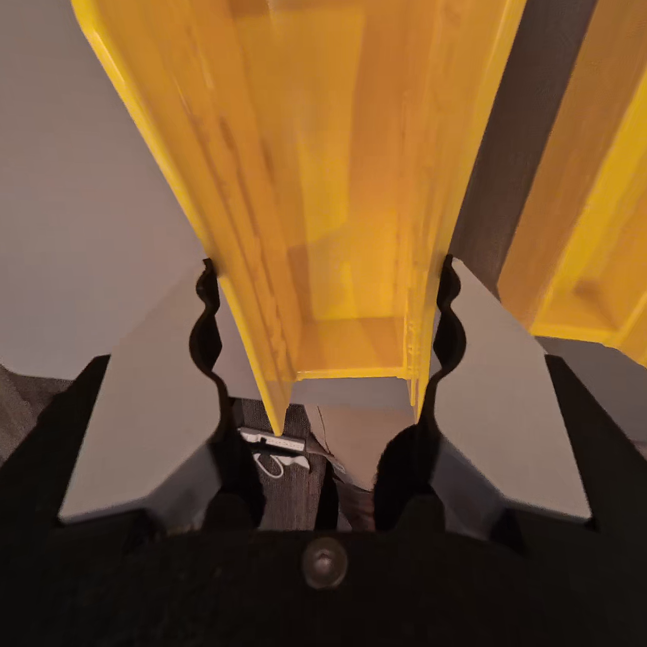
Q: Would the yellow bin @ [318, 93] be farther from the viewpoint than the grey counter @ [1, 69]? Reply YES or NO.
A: NO.
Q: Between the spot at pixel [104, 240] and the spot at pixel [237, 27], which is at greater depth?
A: The spot at pixel [104, 240].
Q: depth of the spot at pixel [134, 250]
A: 35.7cm.
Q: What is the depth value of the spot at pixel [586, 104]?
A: 20.4cm.
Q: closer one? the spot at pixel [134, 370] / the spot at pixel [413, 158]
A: The spot at pixel [134, 370].
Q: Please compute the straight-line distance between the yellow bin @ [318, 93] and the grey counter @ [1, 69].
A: 25.4cm.
